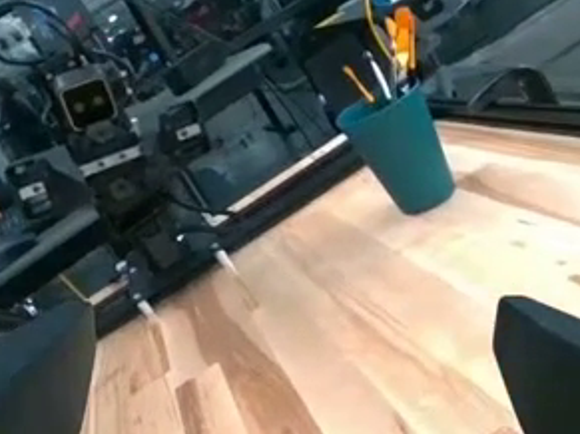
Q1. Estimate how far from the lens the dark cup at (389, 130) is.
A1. 21.8 inches.

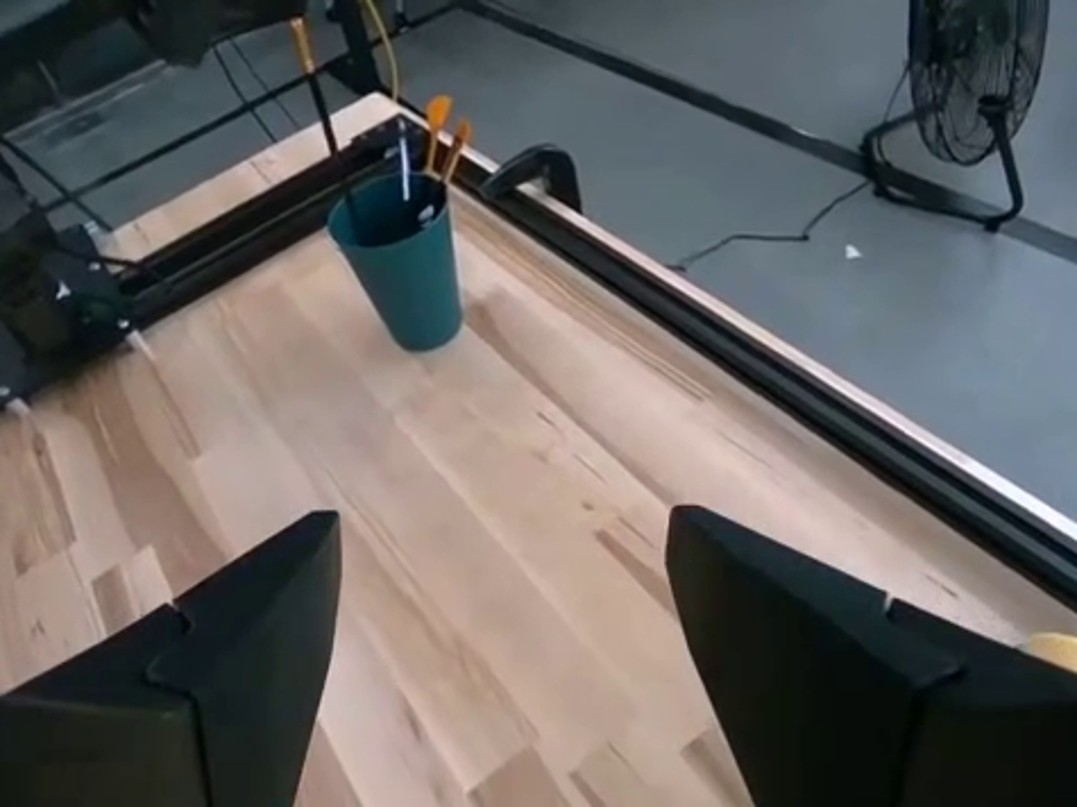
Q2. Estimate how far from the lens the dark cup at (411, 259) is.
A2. 18.4 inches.

